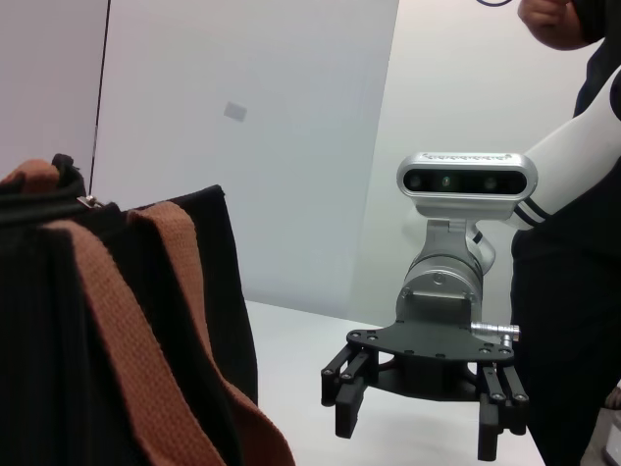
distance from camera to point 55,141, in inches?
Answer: 30.4
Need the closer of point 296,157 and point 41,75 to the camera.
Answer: point 41,75
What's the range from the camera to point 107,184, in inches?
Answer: 34.1
